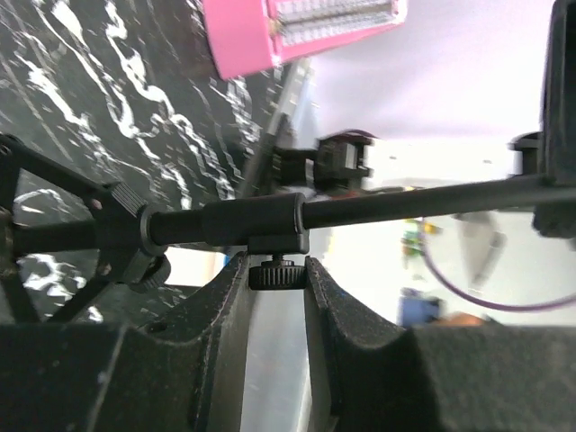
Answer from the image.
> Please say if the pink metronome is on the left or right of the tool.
In the photo, the pink metronome is found to the left of the gripper.
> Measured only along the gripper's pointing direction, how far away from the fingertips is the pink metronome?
The gripper's remaining advance to be level with the pink metronome is 299 mm.
